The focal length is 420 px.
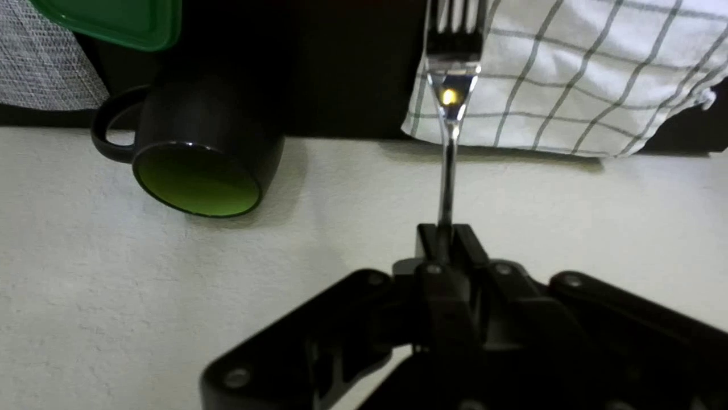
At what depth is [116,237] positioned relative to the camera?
13.68 inches

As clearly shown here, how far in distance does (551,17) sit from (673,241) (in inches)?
9.54

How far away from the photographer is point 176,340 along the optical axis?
12.06 inches

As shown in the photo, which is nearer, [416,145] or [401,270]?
[401,270]

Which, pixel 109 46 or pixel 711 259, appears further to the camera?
pixel 711 259

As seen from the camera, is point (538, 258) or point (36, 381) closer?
point (36, 381)

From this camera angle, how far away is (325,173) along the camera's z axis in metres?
0.397

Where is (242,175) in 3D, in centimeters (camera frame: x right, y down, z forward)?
(-8.6, -2.2, 28.9)

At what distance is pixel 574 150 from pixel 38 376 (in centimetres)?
46.7

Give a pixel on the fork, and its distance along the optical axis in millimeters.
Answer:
[452,107], 161 millimeters

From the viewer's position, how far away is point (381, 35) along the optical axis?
31.8 cm

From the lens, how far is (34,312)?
1.021 feet

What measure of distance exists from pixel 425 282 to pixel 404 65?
0.261 m

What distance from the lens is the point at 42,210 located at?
35.8 cm

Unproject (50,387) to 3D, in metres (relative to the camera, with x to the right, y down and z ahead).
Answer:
(-0.215, 0.123, 0.285)

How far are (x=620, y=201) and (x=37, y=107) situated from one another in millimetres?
540

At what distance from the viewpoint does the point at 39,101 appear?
361 mm

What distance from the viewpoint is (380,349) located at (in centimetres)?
12.2
